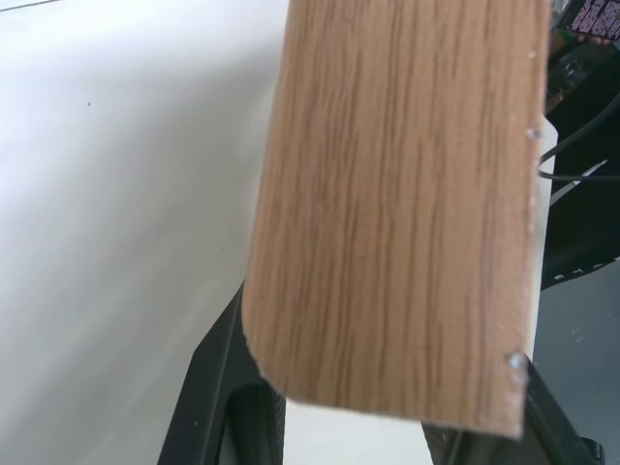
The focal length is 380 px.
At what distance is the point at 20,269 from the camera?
15.8 cm

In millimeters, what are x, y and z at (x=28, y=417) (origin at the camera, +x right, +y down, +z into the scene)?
(-102, 67, 138)

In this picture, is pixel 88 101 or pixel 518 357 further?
pixel 88 101

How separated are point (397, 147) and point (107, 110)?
0.206 meters

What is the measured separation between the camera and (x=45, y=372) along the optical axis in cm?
14.7

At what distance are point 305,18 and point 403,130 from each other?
2.5 centimetres

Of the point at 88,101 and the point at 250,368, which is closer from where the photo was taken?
the point at 250,368

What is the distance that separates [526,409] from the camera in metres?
0.064

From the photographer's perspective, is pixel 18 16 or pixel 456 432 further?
pixel 18 16

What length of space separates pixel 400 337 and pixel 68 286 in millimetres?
160

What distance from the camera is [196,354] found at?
2.77 inches

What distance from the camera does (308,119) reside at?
2.39 inches

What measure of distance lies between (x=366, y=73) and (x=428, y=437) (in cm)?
7.2

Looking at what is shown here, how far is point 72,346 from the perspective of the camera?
15.5cm

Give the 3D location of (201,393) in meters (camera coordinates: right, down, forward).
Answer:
(-0.018, 0.027, 0.064)

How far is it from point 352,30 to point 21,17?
236 mm

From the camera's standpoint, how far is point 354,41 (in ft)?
0.197

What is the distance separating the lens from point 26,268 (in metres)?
0.160

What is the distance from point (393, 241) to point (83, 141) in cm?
19.8

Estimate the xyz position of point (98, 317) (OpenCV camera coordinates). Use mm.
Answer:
(-91, 36, 165)

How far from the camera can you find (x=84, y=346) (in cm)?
15.7
